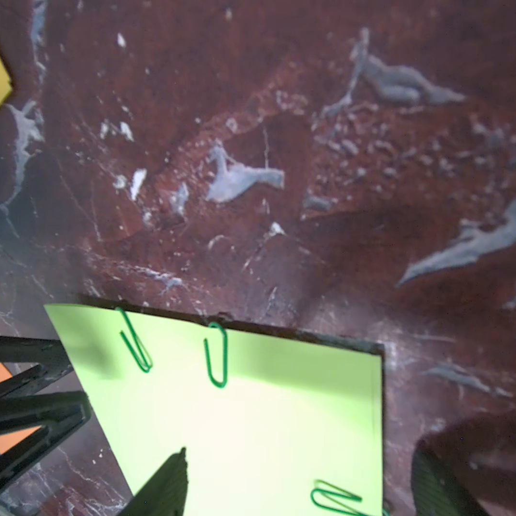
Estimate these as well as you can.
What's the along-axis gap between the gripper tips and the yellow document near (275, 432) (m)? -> ~0.021 m
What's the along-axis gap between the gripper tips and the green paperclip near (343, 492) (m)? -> ~0.009 m
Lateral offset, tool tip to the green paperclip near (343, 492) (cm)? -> right: 1.5 cm
